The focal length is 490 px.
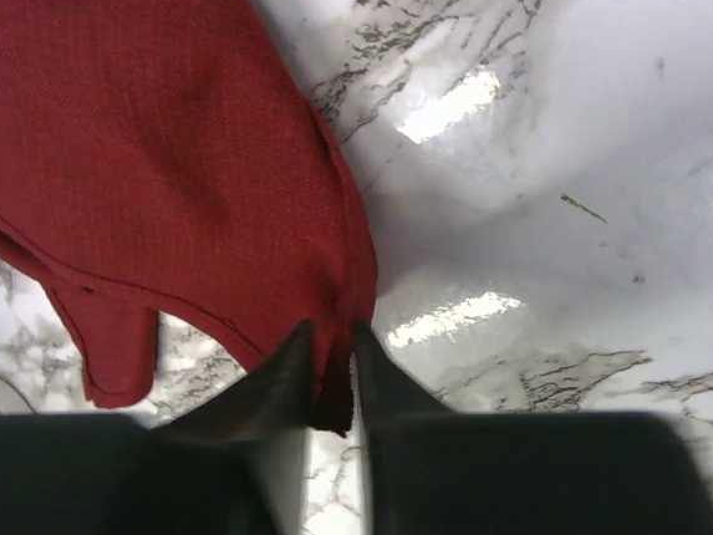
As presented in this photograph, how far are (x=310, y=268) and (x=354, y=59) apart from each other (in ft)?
0.23

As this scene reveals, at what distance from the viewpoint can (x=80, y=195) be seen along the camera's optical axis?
19.0 centimetres

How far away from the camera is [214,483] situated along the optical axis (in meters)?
0.05

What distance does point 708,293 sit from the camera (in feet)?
0.42

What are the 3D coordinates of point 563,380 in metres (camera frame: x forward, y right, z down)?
(0.157, 0.067, 0.036)

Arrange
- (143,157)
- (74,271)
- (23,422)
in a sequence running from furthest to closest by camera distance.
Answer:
(74,271) → (143,157) → (23,422)

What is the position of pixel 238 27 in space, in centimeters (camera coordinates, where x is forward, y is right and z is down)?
(13.8, -3.4, -6.8)

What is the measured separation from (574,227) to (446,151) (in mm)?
42

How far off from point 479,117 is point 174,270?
13.5 centimetres

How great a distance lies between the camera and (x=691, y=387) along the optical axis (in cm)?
14.0

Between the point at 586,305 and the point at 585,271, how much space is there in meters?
0.01

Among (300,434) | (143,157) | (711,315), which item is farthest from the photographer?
(143,157)

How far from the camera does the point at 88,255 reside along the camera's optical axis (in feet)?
0.68

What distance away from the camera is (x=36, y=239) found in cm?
21.2

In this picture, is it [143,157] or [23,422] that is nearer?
[23,422]

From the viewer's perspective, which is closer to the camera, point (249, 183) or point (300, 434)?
point (300, 434)

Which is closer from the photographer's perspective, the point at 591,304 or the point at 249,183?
the point at 591,304

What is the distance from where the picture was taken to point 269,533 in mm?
68

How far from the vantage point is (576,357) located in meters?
0.15

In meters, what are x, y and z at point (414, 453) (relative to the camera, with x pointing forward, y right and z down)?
(0.033, 0.004, 0.013)

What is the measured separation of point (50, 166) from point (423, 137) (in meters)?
0.14

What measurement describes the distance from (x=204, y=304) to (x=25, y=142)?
0.299 feet

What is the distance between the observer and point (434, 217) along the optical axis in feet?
0.51
